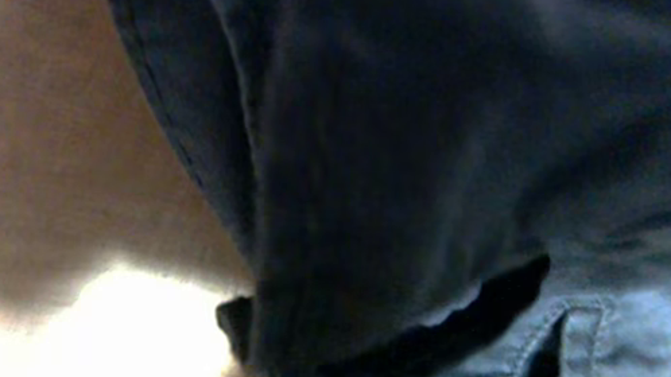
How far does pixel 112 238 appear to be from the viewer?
8.0cm

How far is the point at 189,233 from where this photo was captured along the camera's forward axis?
0.084 m

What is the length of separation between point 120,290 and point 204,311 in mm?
17

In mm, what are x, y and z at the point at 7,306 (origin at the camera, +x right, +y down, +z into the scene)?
(-58, 21, 79)

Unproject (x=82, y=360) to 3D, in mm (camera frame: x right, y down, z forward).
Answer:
(-50, 34, 90)

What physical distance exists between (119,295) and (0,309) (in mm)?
19

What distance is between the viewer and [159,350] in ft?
0.312

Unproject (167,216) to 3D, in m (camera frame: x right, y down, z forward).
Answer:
(-0.031, 0.005, 0.081)

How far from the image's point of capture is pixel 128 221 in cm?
7.9

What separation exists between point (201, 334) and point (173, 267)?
1.9 centimetres

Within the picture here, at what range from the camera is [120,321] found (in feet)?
0.290

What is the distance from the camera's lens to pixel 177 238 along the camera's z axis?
84 millimetres

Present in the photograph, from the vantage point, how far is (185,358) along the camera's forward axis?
9.9cm

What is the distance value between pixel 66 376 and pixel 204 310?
0.029 m

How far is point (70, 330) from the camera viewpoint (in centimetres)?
8.6

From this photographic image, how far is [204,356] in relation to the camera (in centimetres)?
10.0
